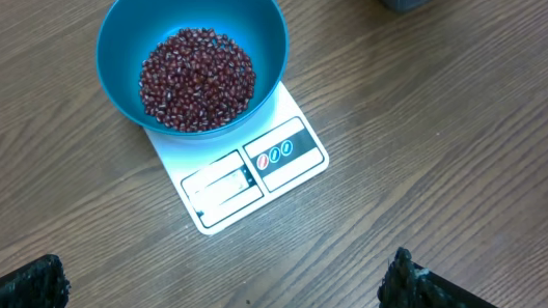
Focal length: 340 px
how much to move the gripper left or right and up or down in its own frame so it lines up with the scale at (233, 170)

Go 0.2 centimeters right and 9.1 centimeters down.

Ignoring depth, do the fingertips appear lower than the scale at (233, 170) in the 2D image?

Yes.

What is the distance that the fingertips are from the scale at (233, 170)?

About 24.8 centimeters straight-line.

